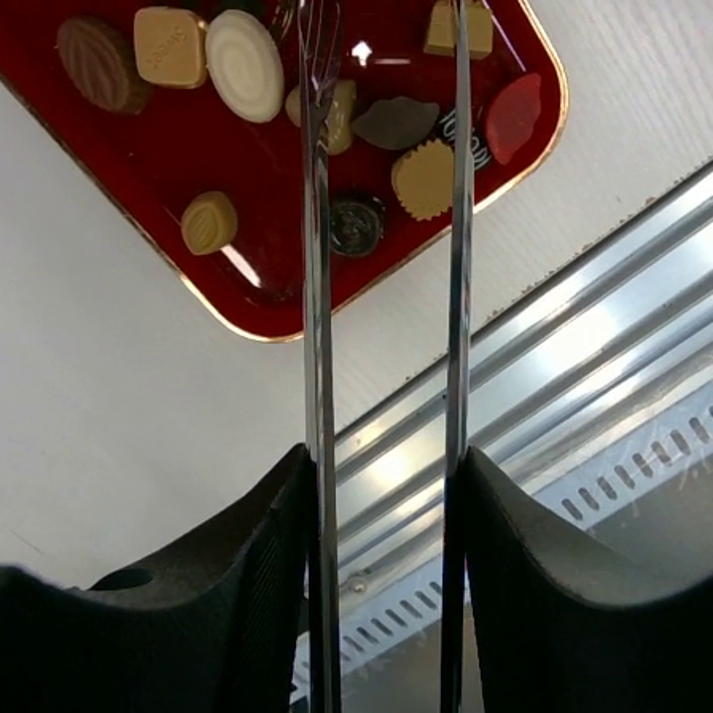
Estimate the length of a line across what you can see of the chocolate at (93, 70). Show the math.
True size: about 2.4 cm
Opposite edges: (73, 82), (130, 50)
Size in pixels = sqrt((130 - 73)^2 + (82 - 50)^2) = 65 px
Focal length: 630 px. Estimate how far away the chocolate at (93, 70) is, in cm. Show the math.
Distance from the camera = focal length * true size / size in pixels = 630 * 2.4 / 65 = 23.3 cm
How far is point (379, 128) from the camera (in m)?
0.238
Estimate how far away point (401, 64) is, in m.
0.239
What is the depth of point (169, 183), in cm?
25.7
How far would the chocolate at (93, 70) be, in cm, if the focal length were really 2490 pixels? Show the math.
Distance from the camera = focal length * true size / size in pixels = 2490 * 2.4 / 65 = 91.9 cm
